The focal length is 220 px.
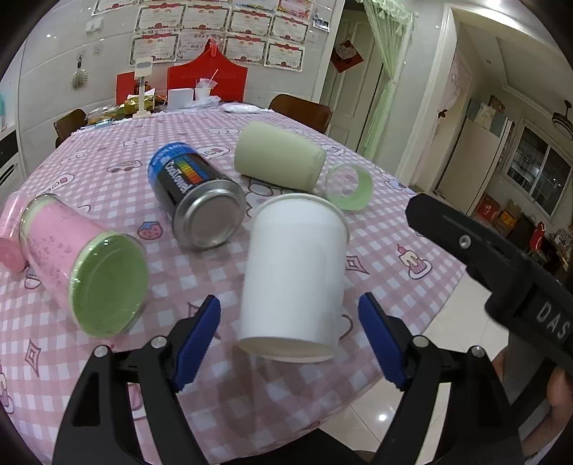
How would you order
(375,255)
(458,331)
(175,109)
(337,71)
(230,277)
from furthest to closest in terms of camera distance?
(337,71) > (458,331) > (175,109) > (375,255) > (230,277)

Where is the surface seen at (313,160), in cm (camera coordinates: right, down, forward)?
(2.9, -9.3, 24.8)

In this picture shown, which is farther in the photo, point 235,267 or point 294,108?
point 294,108

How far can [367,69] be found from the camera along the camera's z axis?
1634 mm

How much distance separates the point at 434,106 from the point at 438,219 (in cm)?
236.2

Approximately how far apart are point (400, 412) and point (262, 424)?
8.7 centimetres

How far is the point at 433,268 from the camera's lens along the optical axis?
8.92 inches

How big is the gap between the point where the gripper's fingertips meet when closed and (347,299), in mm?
65

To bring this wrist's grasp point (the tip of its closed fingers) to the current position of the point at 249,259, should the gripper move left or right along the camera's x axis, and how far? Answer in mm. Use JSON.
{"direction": "left", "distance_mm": 23}

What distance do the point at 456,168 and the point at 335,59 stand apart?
2338 mm

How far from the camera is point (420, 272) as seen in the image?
21.5 centimetres

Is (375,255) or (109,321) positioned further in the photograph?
(375,255)

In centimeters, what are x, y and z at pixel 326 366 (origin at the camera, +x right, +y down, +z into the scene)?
(2.4, 8.3, 12.5)

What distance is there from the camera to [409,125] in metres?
1.689

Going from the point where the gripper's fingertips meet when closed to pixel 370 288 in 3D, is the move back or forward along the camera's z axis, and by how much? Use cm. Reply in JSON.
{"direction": "forward", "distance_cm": 5.4}

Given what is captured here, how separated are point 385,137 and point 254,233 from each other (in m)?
2.330

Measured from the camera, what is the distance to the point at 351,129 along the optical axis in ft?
6.842

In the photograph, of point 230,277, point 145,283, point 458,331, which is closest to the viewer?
point 145,283

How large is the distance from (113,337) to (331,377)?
0.148 meters

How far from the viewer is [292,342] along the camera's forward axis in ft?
0.316

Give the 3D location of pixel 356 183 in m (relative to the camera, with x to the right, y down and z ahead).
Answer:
(0.118, -0.097, 0.362)

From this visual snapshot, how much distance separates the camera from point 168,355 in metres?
0.065

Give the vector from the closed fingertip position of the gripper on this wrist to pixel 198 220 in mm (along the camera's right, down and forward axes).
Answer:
(-65, -48, 19)

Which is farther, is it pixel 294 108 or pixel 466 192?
pixel 466 192

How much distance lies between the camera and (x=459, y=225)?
0.067 meters

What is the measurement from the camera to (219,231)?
0.563ft

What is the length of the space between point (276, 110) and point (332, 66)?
154.5cm
